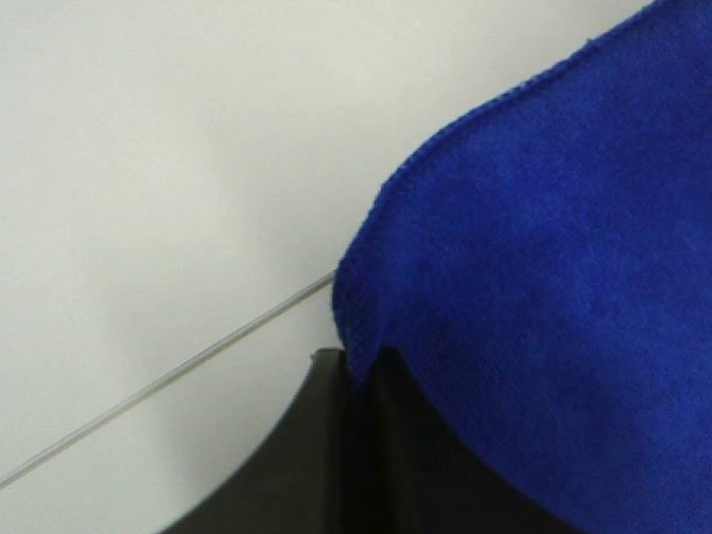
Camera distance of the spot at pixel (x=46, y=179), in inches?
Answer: 11.0
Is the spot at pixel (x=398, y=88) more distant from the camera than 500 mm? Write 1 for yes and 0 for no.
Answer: 0
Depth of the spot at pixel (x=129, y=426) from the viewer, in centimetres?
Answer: 23.3
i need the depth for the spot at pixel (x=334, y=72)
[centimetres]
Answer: 28.2
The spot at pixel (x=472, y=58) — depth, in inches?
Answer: 10.9
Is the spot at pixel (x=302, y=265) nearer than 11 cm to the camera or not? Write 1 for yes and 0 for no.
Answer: 0
